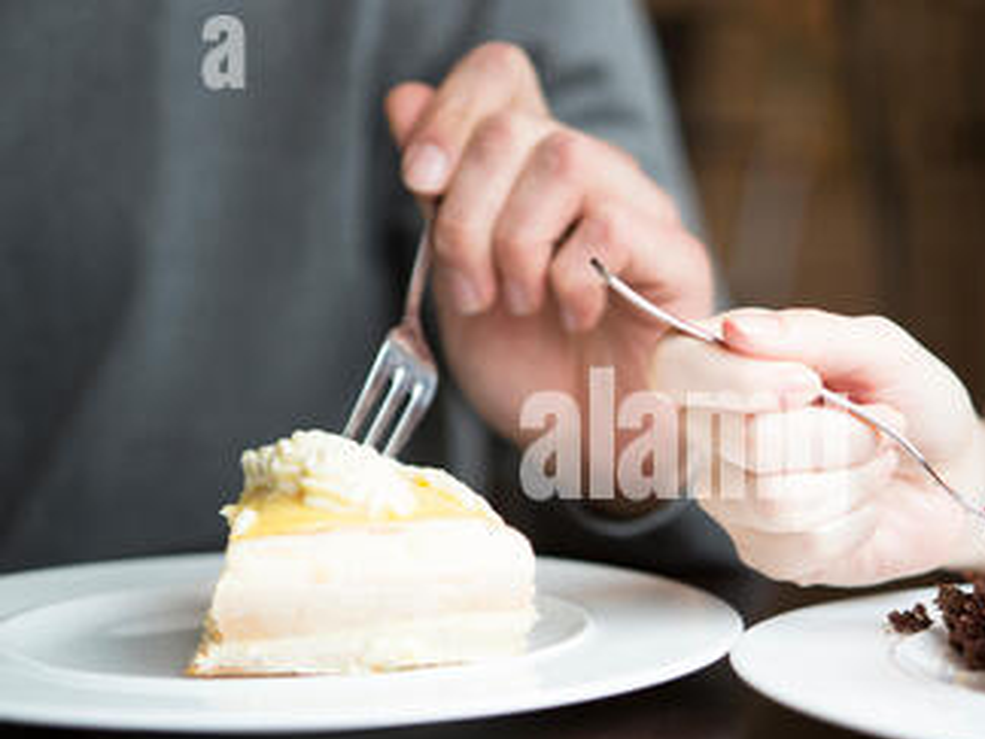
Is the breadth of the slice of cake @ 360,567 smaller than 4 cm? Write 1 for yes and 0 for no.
0
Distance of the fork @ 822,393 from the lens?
65.6 cm.
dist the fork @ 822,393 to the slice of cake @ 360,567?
16.1 cm.
